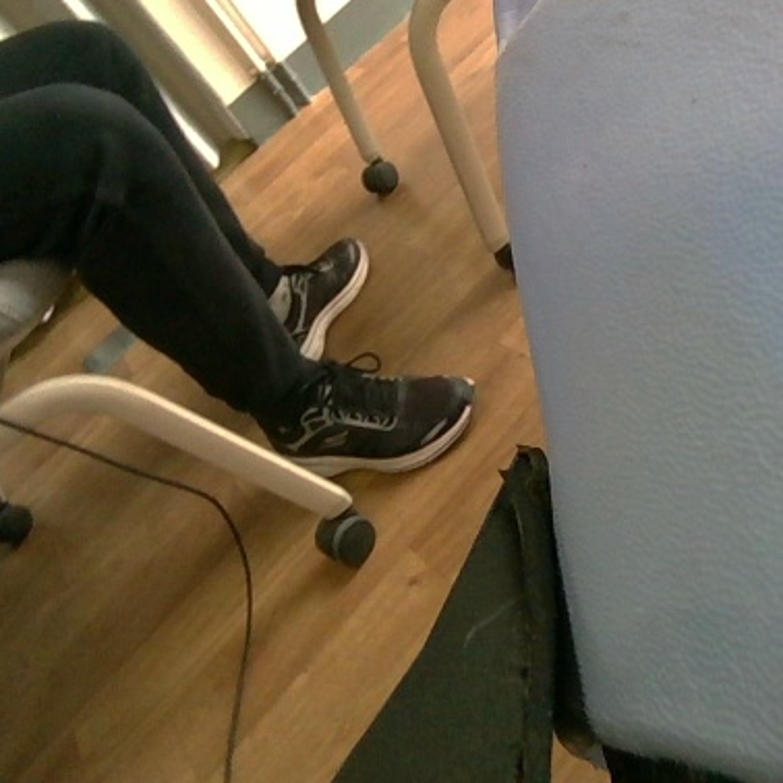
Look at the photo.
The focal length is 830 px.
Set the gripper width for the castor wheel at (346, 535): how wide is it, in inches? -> around 2.3 inches
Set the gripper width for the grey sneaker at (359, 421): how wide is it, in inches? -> around 4.1 inches
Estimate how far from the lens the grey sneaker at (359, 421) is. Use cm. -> around 89.9 centimetres
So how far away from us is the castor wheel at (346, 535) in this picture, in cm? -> around 85.2 centimetres
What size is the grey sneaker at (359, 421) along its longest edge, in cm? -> around 17.7 centimetres
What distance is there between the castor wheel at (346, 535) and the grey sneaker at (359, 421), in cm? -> around 12.0 centimetres
